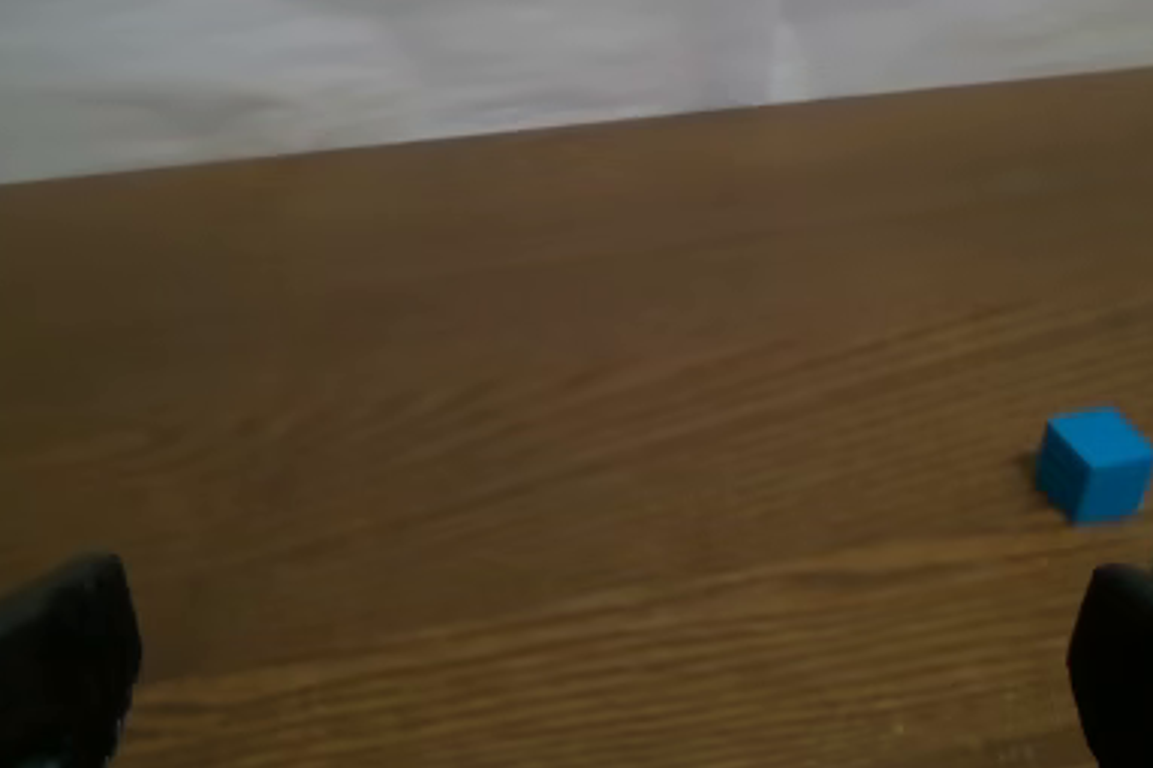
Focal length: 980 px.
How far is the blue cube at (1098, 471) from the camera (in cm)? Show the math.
True size ≈ 3.9 cm
Edge pixels: (1098, 408), (1098, 522)
Apparent size = 522 - 408 = 114 px
Depth = focal length * true size / apparent size = 980 * 3.9 / 114 = 33.5 cm
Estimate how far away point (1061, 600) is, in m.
0.307
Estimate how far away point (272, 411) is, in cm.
40.1
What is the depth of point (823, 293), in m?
0.468
